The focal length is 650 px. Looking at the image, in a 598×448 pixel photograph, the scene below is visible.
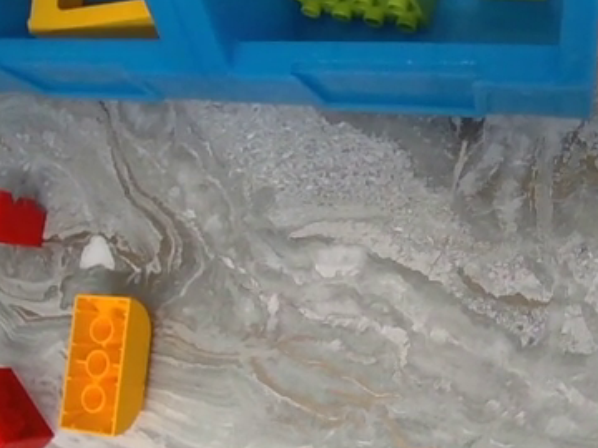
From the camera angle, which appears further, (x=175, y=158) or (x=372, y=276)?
(x=175, y=158)

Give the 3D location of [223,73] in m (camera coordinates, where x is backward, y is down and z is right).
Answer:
(-0.273, -0.060, -0.030)

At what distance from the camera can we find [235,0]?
0.270m

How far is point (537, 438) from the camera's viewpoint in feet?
0.803

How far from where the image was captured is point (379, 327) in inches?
11.04

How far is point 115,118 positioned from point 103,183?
0.035 meters

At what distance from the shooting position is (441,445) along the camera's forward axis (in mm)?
259

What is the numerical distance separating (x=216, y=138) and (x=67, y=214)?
94 mm

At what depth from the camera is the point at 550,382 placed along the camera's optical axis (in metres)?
0.247

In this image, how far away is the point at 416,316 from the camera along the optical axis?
27.5 centimetres

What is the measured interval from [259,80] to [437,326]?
4.90 inches

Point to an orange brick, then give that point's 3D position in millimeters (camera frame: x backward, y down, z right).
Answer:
[105,365], at (-311, 67, -90)

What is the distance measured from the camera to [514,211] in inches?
10.54

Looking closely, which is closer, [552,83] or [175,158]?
[552,83]

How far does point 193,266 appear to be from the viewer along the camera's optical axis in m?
0.324

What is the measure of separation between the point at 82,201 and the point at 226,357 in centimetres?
12.1

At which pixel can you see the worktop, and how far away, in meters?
(504, 384), 0.254 meters

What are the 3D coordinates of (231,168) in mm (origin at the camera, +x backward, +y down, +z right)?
(-327, -27, -32)

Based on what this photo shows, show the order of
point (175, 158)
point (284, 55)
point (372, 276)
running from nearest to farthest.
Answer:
point (284, 55), point (372, 276), point (175, 158)
